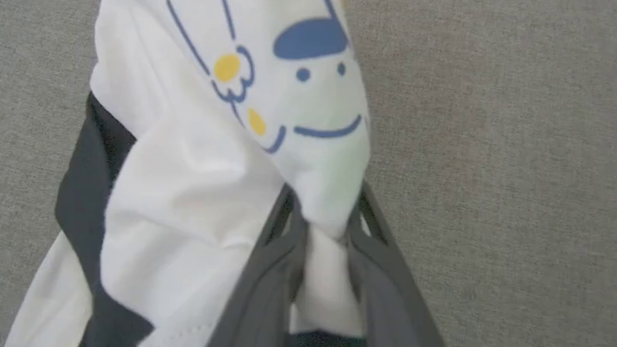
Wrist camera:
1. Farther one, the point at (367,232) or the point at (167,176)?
point at (167,176)
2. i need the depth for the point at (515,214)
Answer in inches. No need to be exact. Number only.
7
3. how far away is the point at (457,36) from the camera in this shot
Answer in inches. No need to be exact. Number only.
8
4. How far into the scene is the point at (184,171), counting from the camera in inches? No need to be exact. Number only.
4
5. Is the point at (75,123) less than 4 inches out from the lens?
no
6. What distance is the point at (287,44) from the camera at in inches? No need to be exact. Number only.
3
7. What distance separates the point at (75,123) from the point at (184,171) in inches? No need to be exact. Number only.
6
